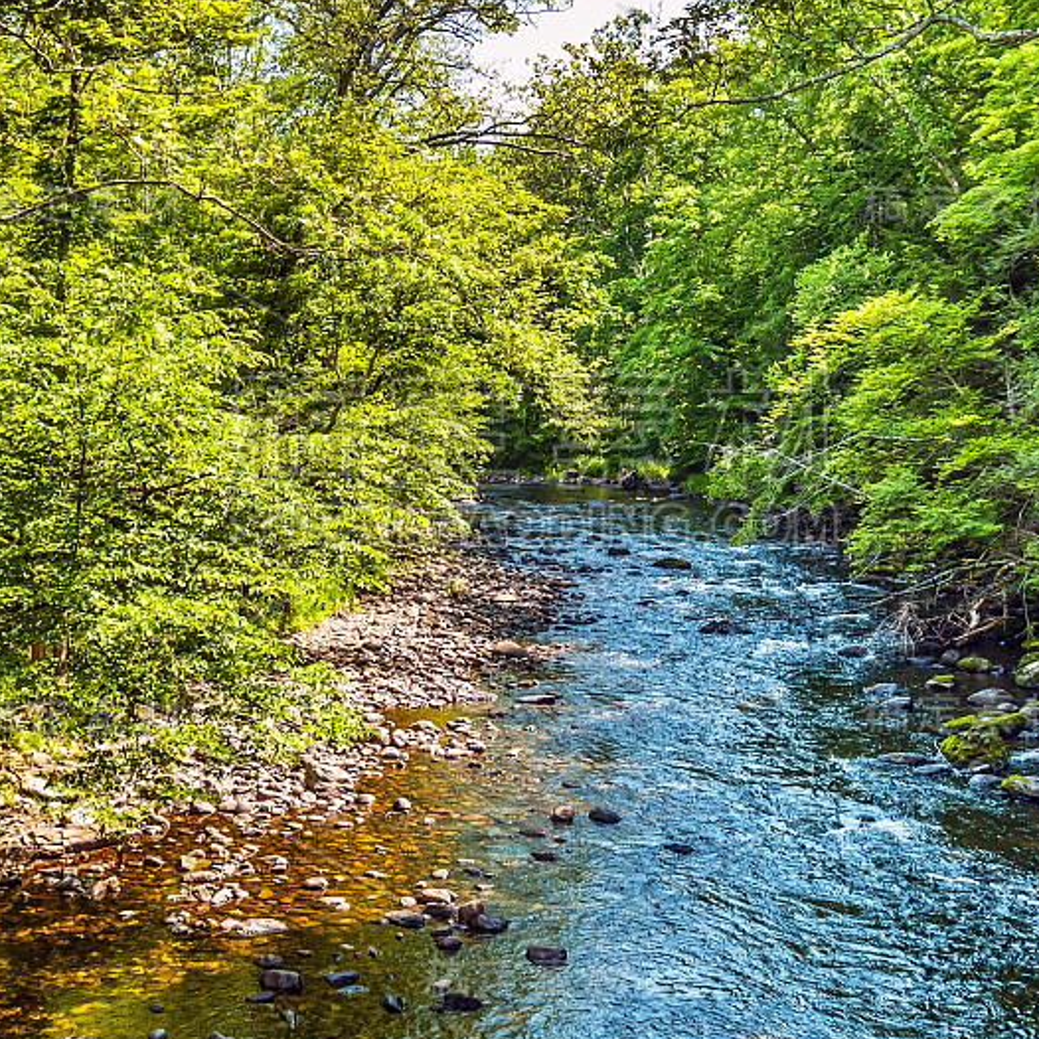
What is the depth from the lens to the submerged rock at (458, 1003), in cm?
657.8
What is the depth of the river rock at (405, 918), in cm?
761.3
